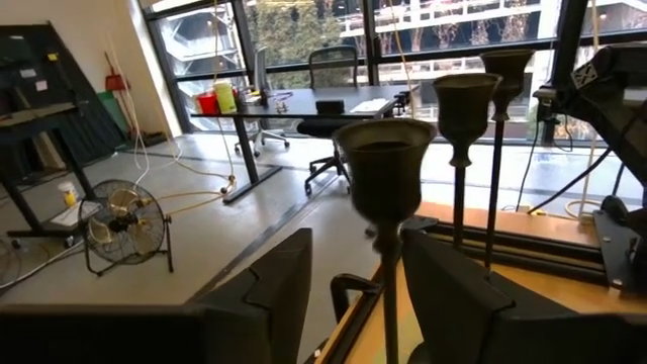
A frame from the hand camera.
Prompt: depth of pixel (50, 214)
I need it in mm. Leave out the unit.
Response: 2724

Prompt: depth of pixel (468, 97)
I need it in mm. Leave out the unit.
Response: 159

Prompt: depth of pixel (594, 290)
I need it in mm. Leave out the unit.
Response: 478

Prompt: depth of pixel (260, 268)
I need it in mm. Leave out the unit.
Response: 75

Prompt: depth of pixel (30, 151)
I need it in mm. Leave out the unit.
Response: 3802

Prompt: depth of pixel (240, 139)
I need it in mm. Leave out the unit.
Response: 2898

